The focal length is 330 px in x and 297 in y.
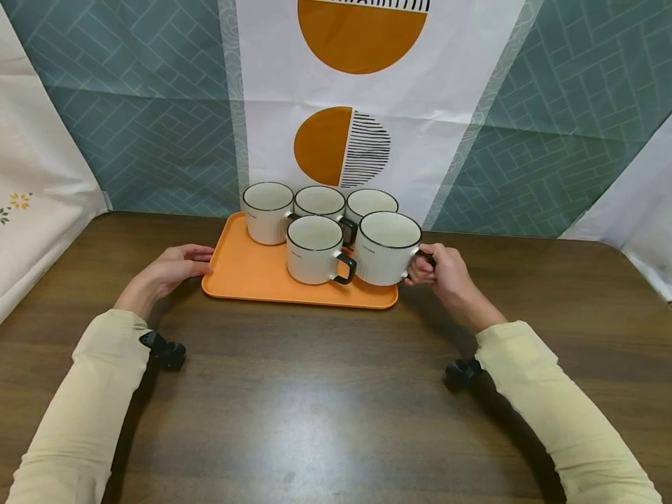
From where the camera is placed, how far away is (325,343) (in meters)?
0.456

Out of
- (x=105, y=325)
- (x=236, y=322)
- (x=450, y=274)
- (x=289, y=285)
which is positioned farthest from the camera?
(x=289, y=285)

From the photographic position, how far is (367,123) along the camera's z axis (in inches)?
19.34

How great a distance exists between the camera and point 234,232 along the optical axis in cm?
58.9

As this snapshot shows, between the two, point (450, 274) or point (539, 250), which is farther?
point (539, 250)

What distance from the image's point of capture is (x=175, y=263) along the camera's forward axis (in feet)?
1.449

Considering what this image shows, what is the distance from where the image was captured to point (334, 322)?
482mm

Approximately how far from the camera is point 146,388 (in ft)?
1.280

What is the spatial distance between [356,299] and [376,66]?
0.359 meters

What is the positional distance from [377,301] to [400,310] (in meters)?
0.037

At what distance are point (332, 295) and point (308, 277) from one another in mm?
49

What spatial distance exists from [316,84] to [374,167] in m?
0.167

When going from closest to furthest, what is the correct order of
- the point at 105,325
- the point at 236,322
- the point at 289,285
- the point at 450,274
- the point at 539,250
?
the point at 105,325 → the point at 450,274 → the point at 236,322 → the point at 289,285 → the point at 539,250

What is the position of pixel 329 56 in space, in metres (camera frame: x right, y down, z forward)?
(-0.009, -0.281, 0.430)

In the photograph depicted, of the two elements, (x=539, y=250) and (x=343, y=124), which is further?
(x=539, y=250)

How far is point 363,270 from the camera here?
493mm

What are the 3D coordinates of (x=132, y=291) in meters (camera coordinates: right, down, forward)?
(-0.248, 0.054, 0.389)

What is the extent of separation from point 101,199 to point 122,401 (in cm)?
42.2

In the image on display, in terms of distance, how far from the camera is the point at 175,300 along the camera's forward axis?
0.485 m

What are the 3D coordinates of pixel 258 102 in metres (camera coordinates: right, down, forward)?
(-0.112, -0.239, 0.472)

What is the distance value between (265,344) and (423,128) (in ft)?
1.368

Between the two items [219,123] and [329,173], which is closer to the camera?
[219,123]

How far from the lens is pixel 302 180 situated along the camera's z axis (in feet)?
1.869
